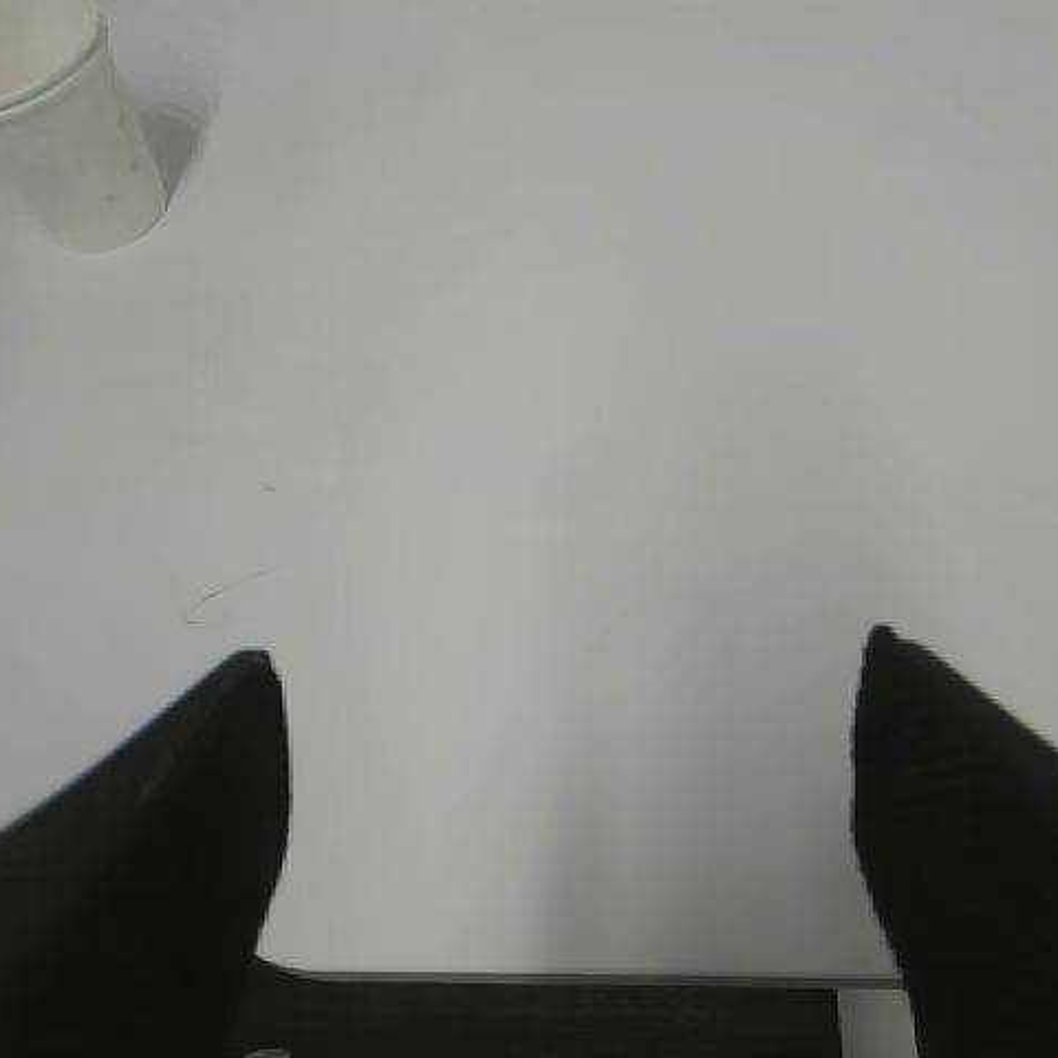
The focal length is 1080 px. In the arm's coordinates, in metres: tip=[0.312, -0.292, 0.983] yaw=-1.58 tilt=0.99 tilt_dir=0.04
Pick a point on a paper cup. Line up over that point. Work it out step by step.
Paper cup: at (49, 124)
Where the gripper would land: (614, 994)
Offset right in the picture ≈ -0.205 m
Offset up in the picture ≈ 0.303 m
Picture right, in the arm's axes = (cos(yaw), sin(yaw)) = (cos(-1.58), sin(-1.58)) = (-0.009, -1.000)
Picture up, in the arm's axes = (-sin(yaw), cos(yaw)) = (1.000, -0.009)
Move = offset right × picture right + offset up × picture up = -0.205 × (-0.009, -1.000) + 0.303 × (1.000, -0.009) = (0.305, 0.202) m
Goal = tip + move = (0.312, -0.292) + (0.305, 0.202) = (0.617, -0.090) m
Length of the move = √(0.305² + 0.202²) = 0.366 m
Lined up before the move (within 0.02 m)? 0.366 ≥ 0.02, so no
